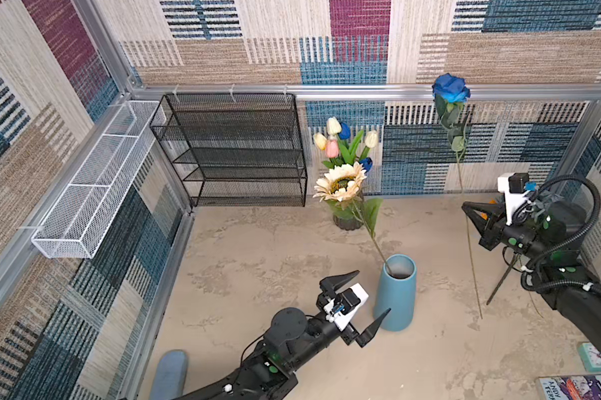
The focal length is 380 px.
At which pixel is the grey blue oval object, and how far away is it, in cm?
(170, 376), 84.0 cm
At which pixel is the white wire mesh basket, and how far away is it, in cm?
(90, 201), 75.4 cm
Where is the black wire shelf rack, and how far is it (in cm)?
(225, 149), 113.0 cm
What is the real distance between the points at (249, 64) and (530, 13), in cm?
66.1
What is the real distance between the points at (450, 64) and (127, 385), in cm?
110.9
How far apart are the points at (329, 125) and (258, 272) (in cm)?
44.5
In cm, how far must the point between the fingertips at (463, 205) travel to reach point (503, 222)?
10.8
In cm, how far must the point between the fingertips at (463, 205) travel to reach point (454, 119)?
17.6
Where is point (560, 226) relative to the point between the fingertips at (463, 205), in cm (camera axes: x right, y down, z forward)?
11.3, 4.8, -16.5
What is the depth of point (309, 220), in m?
1.182
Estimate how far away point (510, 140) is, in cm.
114.2
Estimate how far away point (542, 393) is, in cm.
83.2
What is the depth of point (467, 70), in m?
0.964
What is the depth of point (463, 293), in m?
1.019
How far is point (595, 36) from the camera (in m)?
0.900
